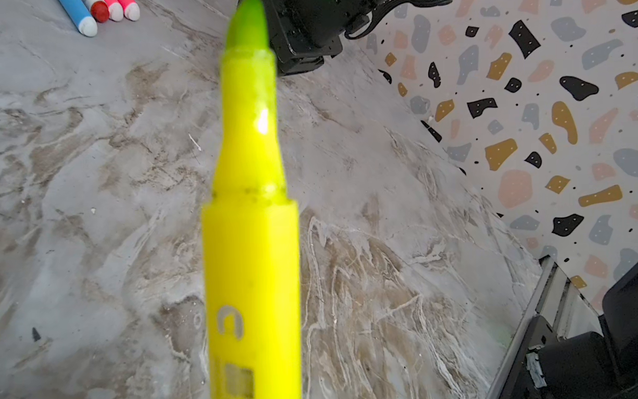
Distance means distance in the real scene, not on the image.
The direct distance between the spot at 80,357 and the spot at 323,127 works out to 352 mm.
The depth of the spot at 632,386 is 322 mm.
In camera coordinates, the spot at 518,162 has a depth of 678 mm.
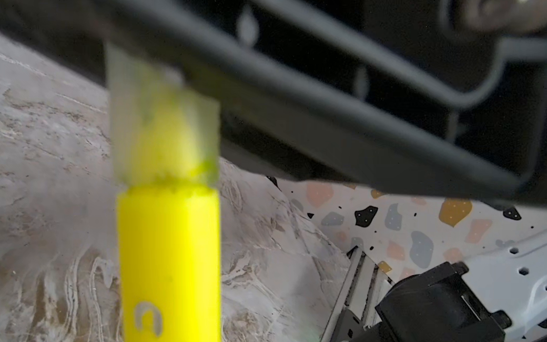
The direct distance between the spot at 433,247 and the spot at 463,266 works out to 341 mm.
The depth of the spot at 295,263 is 508 mm.
In camera coordinates, the spot at 433,247 has a depth of 680 mm.
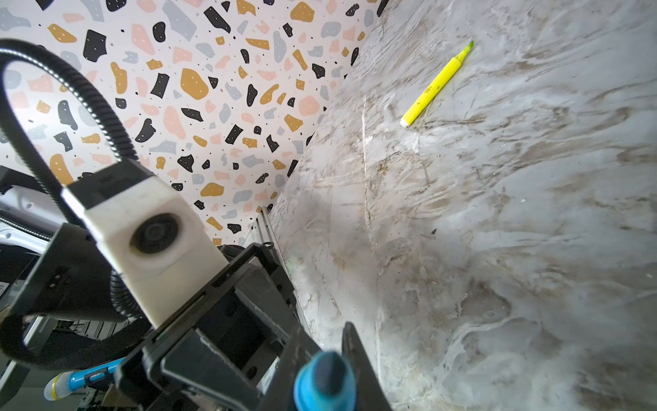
The direct distance between the spot at 570,268 and the spot at 293,13 works out to 696 mm.
The depth of the spot at 293,13 is 585 mm.
In camera coordinates, the spot at 451,51 has a depth of 333 mm.
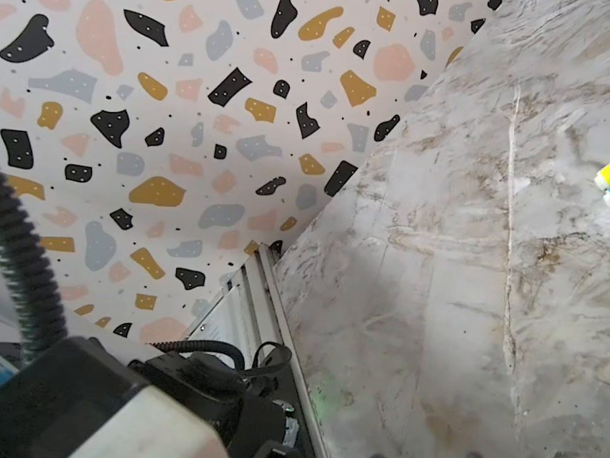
The direct distance between the spot at 195,232 and the spot at 379,382 works out to 384 mm.
The depth of the spot at 379,382 is 405 mm.
In camera coordinates, the spot at 216,160 has a depth of 668 mm.
